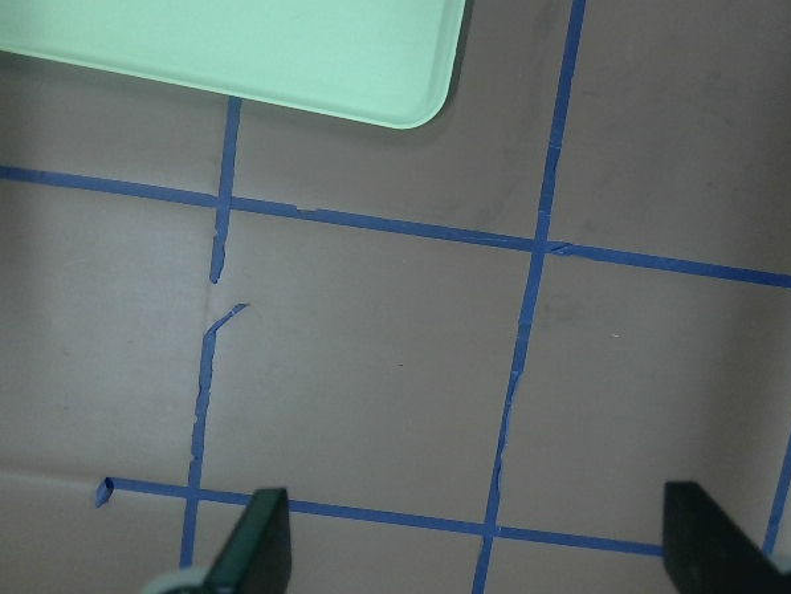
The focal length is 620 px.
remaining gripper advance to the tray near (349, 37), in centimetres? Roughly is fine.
That'd be 31 centimetres.

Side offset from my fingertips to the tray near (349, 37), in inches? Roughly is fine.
Close to 3 inches to the left.

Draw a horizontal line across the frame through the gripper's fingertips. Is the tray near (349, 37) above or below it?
The tray near (349, 37) appears above the gripper's fingertips in the frame.

